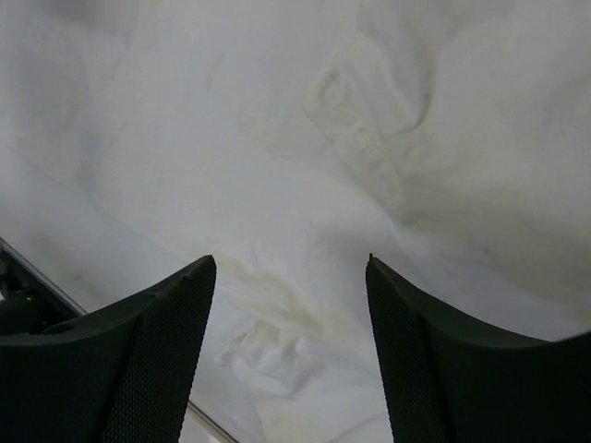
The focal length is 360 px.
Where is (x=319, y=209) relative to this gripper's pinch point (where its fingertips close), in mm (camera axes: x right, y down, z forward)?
(14, -24, 51)

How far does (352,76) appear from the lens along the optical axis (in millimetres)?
170

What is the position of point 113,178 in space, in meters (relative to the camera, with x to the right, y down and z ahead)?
(-0.155, -0.033, 0.292)

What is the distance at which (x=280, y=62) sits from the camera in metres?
0.187

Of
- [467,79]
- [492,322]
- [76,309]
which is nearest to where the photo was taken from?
[467,79]

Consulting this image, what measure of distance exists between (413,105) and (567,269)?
0.094 m

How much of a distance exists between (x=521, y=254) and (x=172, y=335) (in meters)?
0.142

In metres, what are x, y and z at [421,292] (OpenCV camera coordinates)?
(0.034, 0.021, 0.105)

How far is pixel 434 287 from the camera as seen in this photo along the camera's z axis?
0.587ft

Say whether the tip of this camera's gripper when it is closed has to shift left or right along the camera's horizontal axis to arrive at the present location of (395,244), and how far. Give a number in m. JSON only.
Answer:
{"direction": "right", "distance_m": 0.052}

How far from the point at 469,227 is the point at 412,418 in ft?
0.329

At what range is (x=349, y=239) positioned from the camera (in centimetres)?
19.5

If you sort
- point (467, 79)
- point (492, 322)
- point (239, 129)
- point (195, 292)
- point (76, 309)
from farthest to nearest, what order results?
point (76, 309) → point (239, 129) → point (492, 322) → point (467, 79) → point (195, 292)

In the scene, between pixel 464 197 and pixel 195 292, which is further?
pixel 464 197

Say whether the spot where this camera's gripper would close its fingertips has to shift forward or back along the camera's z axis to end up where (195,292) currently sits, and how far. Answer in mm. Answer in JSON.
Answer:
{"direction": "back", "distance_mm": 27}

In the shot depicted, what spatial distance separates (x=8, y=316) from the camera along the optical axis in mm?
386

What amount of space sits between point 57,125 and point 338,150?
268 mm

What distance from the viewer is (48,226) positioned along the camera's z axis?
373 millimetres

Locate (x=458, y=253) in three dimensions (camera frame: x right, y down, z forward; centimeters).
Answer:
(7.2, 1.6, 16.8)

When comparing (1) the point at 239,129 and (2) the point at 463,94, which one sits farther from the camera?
(1) the point at 239,129

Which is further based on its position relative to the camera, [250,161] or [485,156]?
[250,161]

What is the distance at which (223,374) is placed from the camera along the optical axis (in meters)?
0.288

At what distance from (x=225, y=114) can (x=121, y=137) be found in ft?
0.353

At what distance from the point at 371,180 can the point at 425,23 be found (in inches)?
2.81

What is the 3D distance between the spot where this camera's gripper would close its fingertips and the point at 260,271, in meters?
0.090

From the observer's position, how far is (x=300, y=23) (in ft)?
0.577

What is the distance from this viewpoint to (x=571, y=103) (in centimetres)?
13.2
